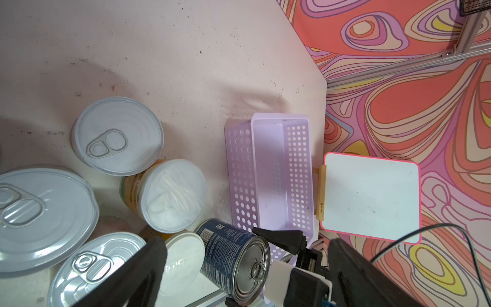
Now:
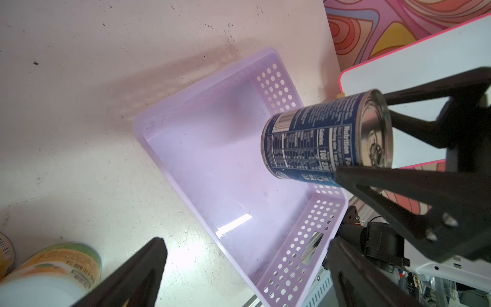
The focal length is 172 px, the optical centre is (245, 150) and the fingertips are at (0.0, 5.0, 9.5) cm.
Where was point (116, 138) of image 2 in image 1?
[213, 115]
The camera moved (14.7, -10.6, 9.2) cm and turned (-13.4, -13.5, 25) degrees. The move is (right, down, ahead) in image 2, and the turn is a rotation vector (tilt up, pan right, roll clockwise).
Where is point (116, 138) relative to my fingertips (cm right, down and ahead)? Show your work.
Match in image 1: (213, 115)
Lens distortion: small
With the camera's turn undone = (213, 115) rotated by (13.4, 13.5, -25) degrees = (231, 82)
Shift in x = 231 - 116 = 115 px
Pixels from centre = 231 - 245 = -14 px
Depth = (focal length * move right - pixels from centre * move ahead) / shift = (172 * 14.7 - (-14) * 9.2) / 115 = (2528.4 - (-128.8)) / 115 = 2657.2 / 115 = 23.1 cm
Right of the camera = (x - centre x) * depth / focal length = (116 - 245) * 23.1 / 172 = -17.3 cm
Down from the camera = (y - centre y) * depth / focal length = (138 - 150) * 23.1 / 172 = -1.6 cm
Offset = (right, down, depth) - fingertips = (-17.3, -1.6, 23.1) - (0.0, 5.0, 9.5) = (-17.3, -6.6, 13.6) cm
Is that point where the fingertips would close? no
